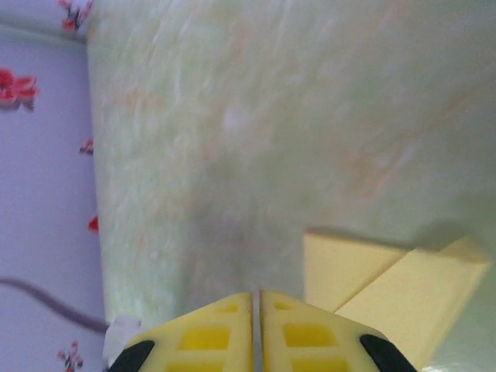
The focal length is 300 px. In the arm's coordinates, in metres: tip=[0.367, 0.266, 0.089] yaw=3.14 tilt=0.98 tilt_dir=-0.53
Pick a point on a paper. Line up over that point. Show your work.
Paper: pixel (395, 287)
Spot straight below the gripper: (385, 262)
Offset right in the picture ≈ 0.005 m
Offset up in the picture ≈ -0.011 m
Picture right, in the arm's axes = (cos(yaw), sin(yaw)) = (cos(3.14), sin(3.14)) = (-1.000, 0.002)
Picture up, in the arm's axes = (-sin(yaw), cos(yaw)) = (-0.002, -1.000)
Move = offset right × picture right + offset up × picture up = 0.005 × (-1.000, 0.002) + (-0.011) × (-0.002, -1.000) = (-0.005, 0.011) m
Goal = tip + move = (0.367, 0.266) + (-0.005, 0.011) = (0.362, 0.277) m
Length of the move = √((-0.005)² + 0.011²) = 0.012 m
Lined up before moving (within 0.02 m)? 0.012 < 0.02, so yes
